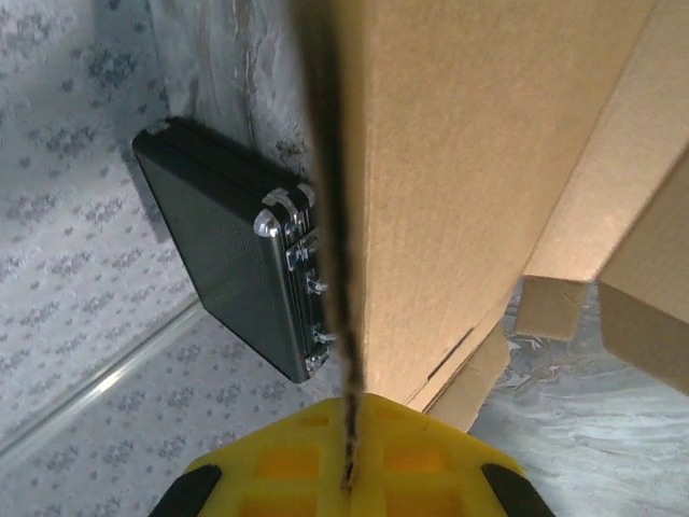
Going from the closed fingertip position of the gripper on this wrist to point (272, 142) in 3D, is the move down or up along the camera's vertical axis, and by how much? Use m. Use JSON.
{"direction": "up", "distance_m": 0.137}

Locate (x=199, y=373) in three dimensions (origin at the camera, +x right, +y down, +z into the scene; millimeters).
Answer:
(-287, 224, 821)

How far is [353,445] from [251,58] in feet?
1.045

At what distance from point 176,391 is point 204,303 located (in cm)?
29.4

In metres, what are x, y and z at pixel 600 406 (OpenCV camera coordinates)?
(0.181, 0.105, 0.296)

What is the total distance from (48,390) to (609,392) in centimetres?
79.5

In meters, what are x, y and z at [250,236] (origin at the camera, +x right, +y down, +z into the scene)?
(-0.080, -0.019, 0.353)

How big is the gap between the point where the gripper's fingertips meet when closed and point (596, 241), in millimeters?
187

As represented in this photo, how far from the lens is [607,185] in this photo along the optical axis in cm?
19.6

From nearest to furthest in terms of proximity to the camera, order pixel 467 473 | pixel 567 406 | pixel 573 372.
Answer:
pixel 467 473, pixel 573 372, pixel 567 406

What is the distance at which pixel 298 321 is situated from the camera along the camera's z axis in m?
0.444

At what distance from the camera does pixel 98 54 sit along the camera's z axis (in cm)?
39.3

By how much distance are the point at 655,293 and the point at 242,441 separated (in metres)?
0.231

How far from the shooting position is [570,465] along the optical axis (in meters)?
0.364

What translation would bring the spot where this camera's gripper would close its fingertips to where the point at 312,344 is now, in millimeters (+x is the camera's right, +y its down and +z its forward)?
(-40, 65, 402)

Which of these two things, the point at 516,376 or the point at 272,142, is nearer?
the point at 516,376

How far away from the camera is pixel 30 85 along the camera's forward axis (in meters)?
0.366

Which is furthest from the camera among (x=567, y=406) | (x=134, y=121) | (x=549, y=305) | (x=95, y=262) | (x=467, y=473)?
(x=95, y=262)

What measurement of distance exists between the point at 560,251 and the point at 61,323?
2.156 ft

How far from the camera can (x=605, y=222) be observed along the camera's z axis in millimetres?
210

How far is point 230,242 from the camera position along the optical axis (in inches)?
15.49

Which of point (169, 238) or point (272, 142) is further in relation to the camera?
point (169, 238)

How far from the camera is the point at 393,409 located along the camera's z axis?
0.268 ft

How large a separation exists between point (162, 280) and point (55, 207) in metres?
0.287

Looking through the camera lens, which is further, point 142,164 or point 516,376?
point 142,164

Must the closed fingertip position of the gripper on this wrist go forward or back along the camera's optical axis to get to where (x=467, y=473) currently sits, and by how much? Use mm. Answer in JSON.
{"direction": "back", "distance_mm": 33}

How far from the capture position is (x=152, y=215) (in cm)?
60.6
